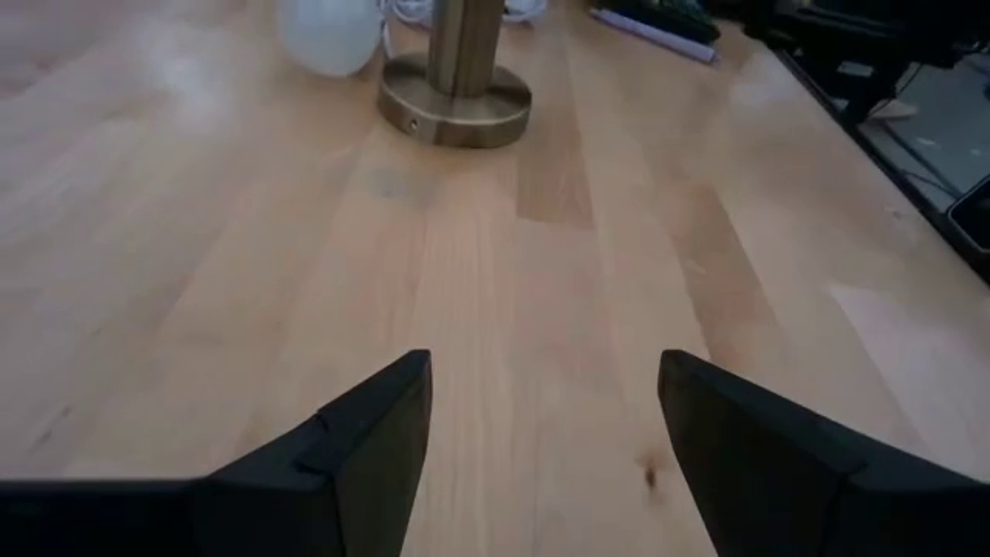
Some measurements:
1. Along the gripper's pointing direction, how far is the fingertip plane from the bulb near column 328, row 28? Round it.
About 22 centimetres.
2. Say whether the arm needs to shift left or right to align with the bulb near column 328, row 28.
Left.
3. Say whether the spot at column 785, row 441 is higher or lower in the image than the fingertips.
Lower.
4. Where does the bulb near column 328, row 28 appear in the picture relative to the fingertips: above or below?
Above.
